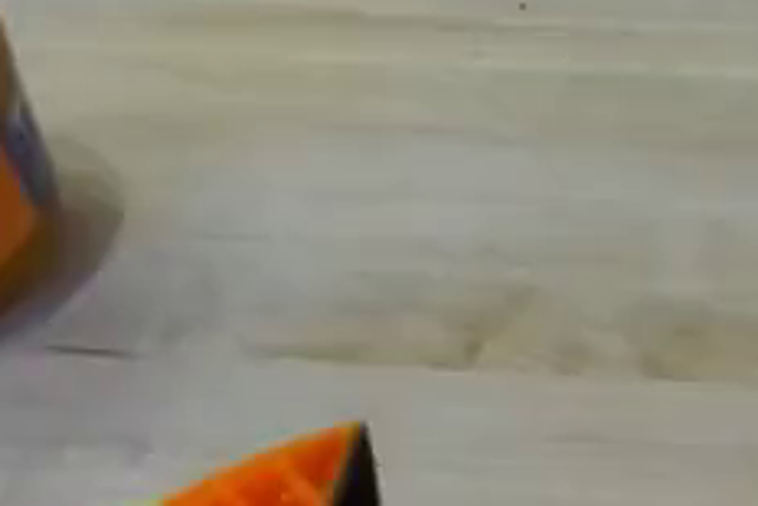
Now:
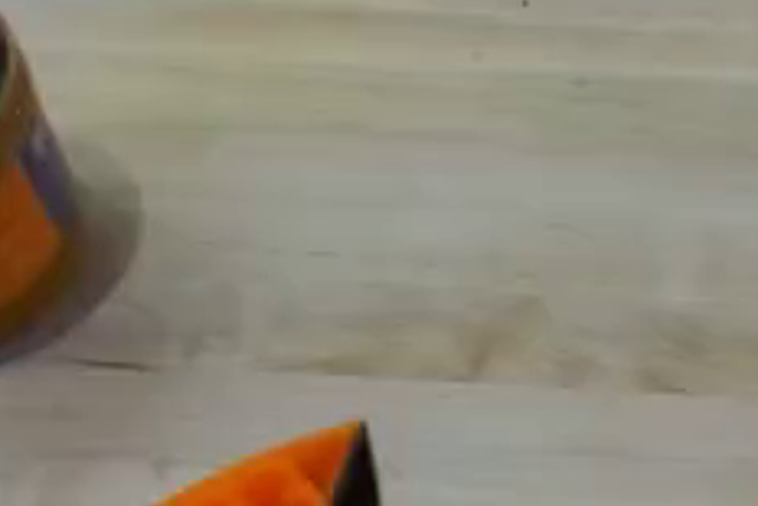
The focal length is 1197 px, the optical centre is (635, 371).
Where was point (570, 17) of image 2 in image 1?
[568, 19]
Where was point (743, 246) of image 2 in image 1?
[746, 236]
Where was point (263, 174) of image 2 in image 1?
[251, 166]
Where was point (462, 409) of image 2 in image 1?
[453, 396]
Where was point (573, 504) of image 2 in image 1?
[569, 491]
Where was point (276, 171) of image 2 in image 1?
[264, 163]
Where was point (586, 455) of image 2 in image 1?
[583, 441]
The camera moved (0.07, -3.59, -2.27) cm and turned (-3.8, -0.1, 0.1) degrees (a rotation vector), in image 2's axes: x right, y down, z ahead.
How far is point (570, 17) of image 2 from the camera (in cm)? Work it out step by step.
Match in image 1: (568, 19)
Lens distortion: small
With the camera's turn undone = (568, 19) rotated by (3.8, 0.1, -0.1) degrees = (568, -69)
Parallax in y = -69 - 17 = -86 px
Pixels from centre = -69 - 371 = -440 px
Depth = (focal length * move down - pixels from centre * move ahead) / parallax = (1197 * (-3.59) - (-440) * (-2.27)) / (-86) = (-4297.23 - 998.8) / (-86) = -5296.03 / (-86) = 61.6 cm
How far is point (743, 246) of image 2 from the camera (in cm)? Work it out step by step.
Match in image 1: (746, 236)
Lens distortion: small
With the camera's turn undone = (746, 236) rotated by (3.8, 0.1, -0.1) degrees = (749, 155)
Parallax in y = 155 - 246 = -91 px
Pixels from centre = 155 - 371 = -216 px
Depth = (focal length * move down - pixels from centre * move ahead) / parallax = (1197 * (-3.59) - (-216) * (-2.27)) / (-91) = (-4297.23 - 490.32) / (-91) = -4787.55 / (-91) = 52.6 cm
